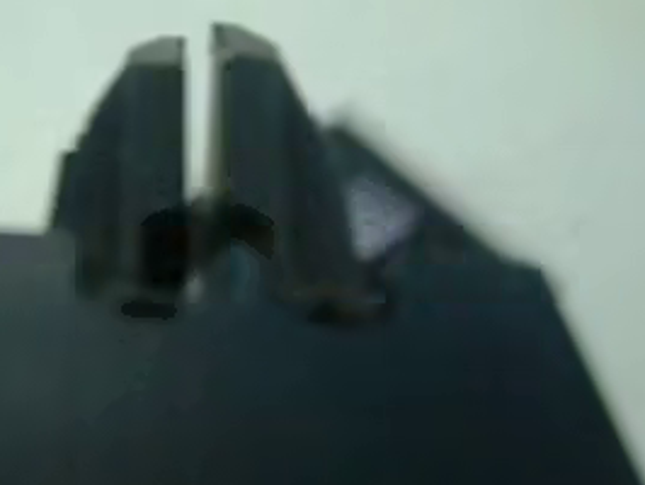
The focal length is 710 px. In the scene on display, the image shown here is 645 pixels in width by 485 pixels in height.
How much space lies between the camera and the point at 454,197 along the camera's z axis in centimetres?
18.2

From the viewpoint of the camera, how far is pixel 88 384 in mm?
48

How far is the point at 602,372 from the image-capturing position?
0.162 meters

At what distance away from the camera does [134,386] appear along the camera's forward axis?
0.048m

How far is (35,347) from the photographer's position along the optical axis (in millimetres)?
49

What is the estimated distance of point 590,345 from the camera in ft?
0.543

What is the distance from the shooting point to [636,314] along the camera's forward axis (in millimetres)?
172

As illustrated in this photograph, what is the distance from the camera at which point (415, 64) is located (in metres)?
0.211

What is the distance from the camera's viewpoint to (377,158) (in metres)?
0.165
